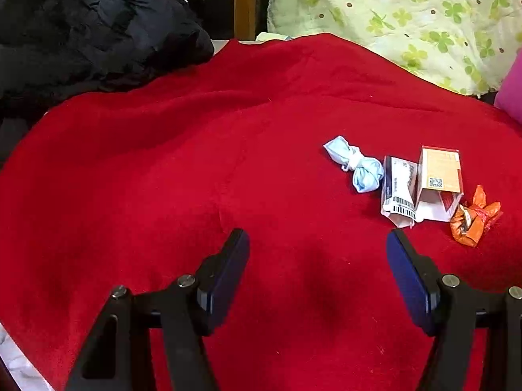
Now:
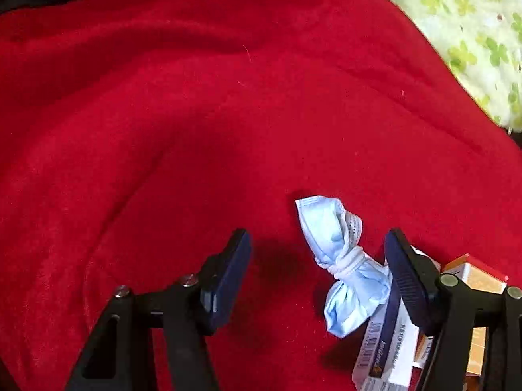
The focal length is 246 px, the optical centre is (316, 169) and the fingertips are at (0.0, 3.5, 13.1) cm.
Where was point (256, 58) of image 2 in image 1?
[271, 104]
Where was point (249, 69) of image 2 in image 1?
[268, 111]
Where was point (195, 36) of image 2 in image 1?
[229, 98]
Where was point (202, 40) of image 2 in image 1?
[234, 100]
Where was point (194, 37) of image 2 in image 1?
[229, 99]
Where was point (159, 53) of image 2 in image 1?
[211, 112]
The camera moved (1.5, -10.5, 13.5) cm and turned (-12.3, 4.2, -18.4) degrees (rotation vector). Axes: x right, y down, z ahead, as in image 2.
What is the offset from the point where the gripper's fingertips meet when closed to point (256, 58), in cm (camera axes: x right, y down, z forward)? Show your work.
Same point in image 1: (271, 104)
Lens distortion: too large to triangulate
Depth by eye ≈ 24.9 cm
Right of the camera ≈ -6.7 cm
Down from the camera ≈ -12.4 cm
Offset = (right, down, depth) − fingertips = (-6.7, -12.4, 24.9) − (0.0, 3.5, 13.1) = (-6.7, -15.9, 11.8) cm
Between the fingers? no
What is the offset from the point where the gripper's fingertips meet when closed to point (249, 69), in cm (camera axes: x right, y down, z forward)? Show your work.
Same point in image 1: (268, 111)
Lens distortion: too large to triangulate
Depth by eye ≈ 23.4 cm
Right of the camera ≈ -7.0 cm
Down from the camera ≈ -10.5 cm
Offset = (right, down, depth) − fingertips = (-7.0, -10.5, 23.4) − (0.0, 3.5, 13.1) = (-7.0, -14.0, 10.3) cm
Between the fingers? no
